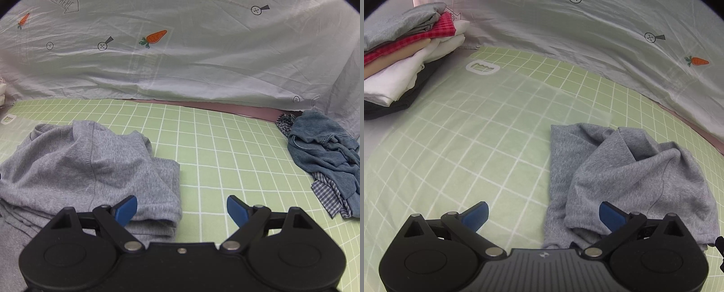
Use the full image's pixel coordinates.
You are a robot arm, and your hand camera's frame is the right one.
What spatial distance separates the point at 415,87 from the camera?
0.846ft

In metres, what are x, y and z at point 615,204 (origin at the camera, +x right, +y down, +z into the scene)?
(0.085, 0.049, 0.182)

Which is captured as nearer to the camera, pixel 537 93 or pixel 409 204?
pixel 409 204

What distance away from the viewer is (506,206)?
0.201 metres

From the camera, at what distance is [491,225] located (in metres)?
0.188

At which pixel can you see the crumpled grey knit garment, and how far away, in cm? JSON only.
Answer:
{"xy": [630, 177], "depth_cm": 16.9}

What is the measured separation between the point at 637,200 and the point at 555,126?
157 mm

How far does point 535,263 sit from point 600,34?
0.440 meters

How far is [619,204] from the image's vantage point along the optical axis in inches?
7.14

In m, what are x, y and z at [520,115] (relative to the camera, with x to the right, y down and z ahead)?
(-0.039, -0.081, 0.274)

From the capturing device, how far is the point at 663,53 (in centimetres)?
25.3

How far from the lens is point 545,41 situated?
1.200ft

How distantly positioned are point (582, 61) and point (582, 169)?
0.339 metres

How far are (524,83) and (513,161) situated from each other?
186mm

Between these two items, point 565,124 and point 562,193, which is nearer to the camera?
point 562,193

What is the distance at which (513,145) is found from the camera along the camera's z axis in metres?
0.245

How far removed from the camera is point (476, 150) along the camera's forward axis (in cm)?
23.4

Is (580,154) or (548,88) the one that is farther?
(548,88)
